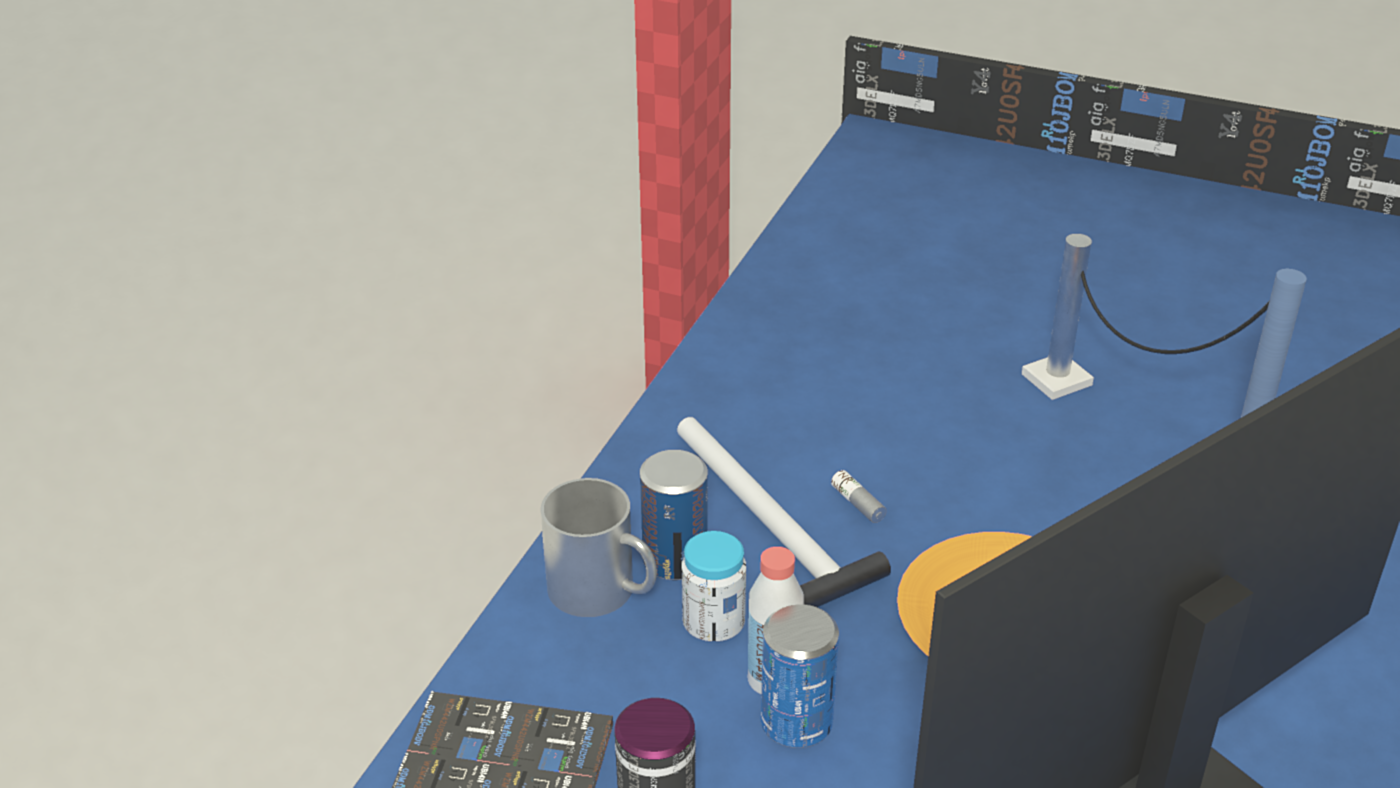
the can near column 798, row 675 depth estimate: 1.42m.
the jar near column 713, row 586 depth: 1.54m.
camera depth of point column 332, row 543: 2.92m.
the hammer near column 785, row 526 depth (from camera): 1.68m.
